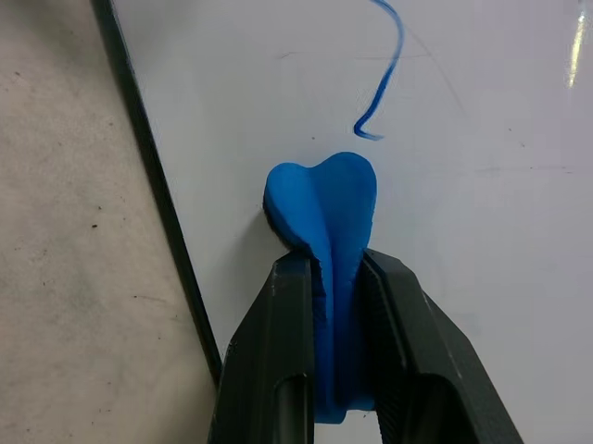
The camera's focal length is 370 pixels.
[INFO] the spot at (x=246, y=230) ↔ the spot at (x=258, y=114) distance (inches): 1.5
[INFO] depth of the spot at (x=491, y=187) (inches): 4.6
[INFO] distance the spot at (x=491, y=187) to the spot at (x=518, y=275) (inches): 1.2
